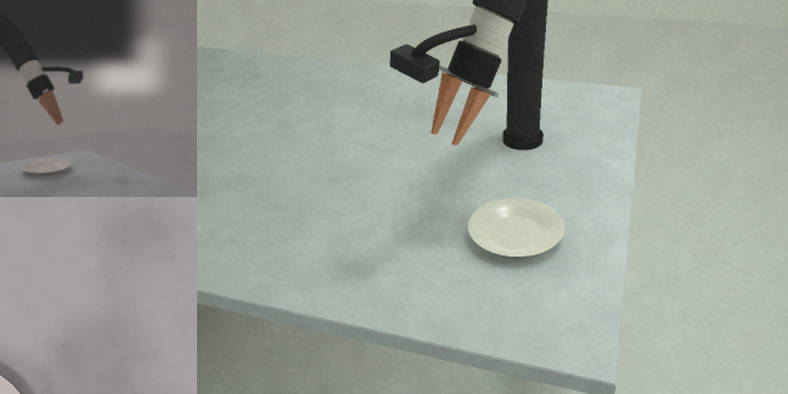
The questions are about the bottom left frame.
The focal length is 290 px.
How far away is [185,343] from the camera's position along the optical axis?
11.28 inches

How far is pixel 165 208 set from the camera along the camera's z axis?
312 millimetres

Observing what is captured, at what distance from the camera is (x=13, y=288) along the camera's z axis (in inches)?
11.32

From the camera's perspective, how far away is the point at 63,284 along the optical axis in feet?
0.954

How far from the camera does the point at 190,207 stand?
314 mm

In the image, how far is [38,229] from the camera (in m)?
0.299
